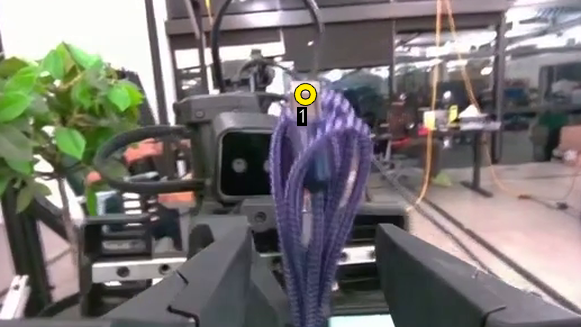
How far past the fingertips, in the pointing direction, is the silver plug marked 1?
1.1 cm
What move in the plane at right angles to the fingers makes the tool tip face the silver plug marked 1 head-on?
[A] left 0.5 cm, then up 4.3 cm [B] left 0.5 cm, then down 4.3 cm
A
